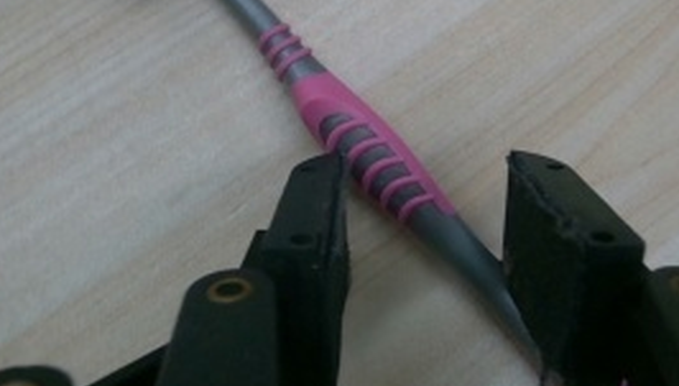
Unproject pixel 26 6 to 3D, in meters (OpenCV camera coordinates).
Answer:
(-0.063, -0.038, 0.114)

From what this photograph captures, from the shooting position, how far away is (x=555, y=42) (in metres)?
0.117

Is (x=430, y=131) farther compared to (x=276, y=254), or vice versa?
(x=430, y=131)

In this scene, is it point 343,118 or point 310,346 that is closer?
point 310,346

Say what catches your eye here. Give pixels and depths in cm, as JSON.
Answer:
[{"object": "toothbrush", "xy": [353, 141], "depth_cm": 10.2}]

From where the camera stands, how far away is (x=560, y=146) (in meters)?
0.116

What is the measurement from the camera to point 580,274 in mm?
68

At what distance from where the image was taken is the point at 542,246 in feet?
0.258

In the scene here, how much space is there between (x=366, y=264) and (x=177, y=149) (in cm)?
4.5

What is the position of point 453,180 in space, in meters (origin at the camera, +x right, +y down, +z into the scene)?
(0.024, -0.003, 0.115)

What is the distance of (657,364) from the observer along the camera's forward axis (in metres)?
0.061

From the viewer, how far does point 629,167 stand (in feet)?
0.383

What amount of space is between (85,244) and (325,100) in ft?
0.178

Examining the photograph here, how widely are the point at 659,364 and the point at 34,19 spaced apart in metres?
0.123

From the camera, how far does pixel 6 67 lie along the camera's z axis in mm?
113

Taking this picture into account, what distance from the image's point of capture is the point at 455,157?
0.379 ft

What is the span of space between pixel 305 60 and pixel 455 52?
0.106 feet
